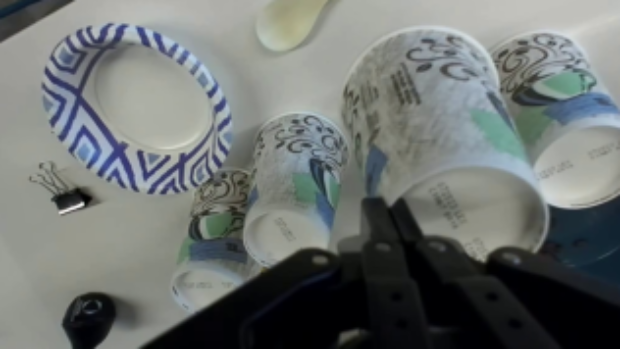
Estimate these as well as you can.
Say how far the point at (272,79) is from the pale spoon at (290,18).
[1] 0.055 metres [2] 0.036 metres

1

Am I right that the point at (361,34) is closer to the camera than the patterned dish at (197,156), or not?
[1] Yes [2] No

1

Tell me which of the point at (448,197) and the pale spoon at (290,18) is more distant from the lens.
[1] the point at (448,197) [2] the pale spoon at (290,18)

2

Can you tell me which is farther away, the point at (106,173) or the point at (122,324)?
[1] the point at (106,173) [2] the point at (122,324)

2

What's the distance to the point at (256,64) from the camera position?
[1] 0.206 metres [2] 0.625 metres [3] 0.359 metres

3

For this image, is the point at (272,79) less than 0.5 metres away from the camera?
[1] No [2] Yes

2

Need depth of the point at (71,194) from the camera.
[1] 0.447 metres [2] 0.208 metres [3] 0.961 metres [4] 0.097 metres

1

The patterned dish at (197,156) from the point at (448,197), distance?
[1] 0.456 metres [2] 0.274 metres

2

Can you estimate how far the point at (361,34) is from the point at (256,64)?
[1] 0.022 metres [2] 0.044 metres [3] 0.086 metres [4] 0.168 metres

3

